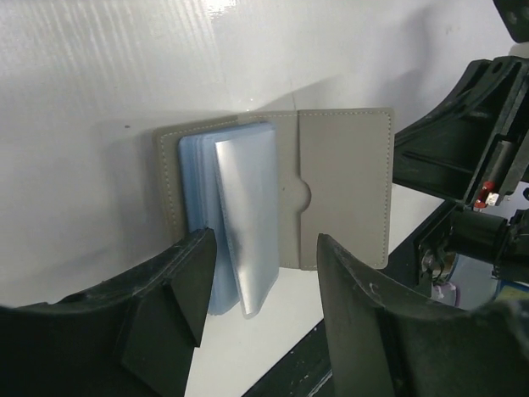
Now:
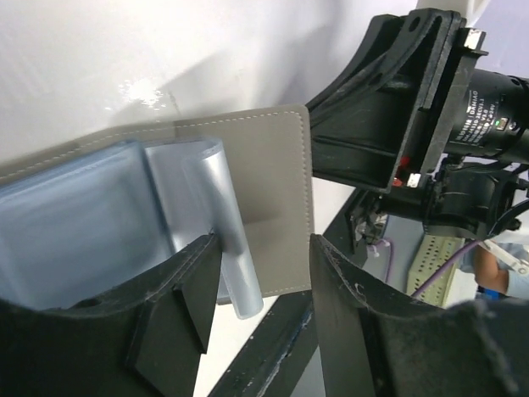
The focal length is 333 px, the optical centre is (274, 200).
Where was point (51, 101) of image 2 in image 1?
[222, 86]
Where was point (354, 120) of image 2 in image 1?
[436, 142]
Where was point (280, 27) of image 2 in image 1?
[378, 66]
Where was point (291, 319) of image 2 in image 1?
hidden
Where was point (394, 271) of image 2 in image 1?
hidden
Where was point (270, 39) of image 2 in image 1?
[370, 74]
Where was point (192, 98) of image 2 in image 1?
[306, 106]
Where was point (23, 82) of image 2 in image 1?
[211, 70]
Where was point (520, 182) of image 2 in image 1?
out of view
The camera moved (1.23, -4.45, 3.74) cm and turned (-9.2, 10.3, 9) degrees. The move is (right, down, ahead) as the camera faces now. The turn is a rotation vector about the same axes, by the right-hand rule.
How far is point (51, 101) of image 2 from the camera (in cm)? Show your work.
In image 1: (222, 86)
Lens distortion: small
With the camera's turn undone = (222, 86) rotated by (9.2, -10.3, -9) degrees = (128, 30)
Shift in x = 128 − 51 = 77 px
Pixels from centre = 128 − 274 = -146 px
Depth = (focal length × move right − pixels from centre × move ahead) / shift = (333 × 1.23 − (-146) × 3.74) / 77 = (409.59 − (-546.04)) / 77 = 955.63 / 77 = 12.4 cm
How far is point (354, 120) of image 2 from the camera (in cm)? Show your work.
In image 1: (436, 142)
Lens distortion: small
With the camera's turn undone = (436, 142) rotated by (9.2, -10.3, -9) degrees = (358, 71)
Shift in y = 71 − 120 = -49 px
Pixels from centre = 71 − 200 = -129 px
Depth = (focal length × move down − pixels from centre × move ahead) / shift = (333 × (-4.45) − (-129) × 3.74) / (-49) = (-1481.85 − (-482.46)) / (-49) = -999.39 / (-49) = 20.4 cm
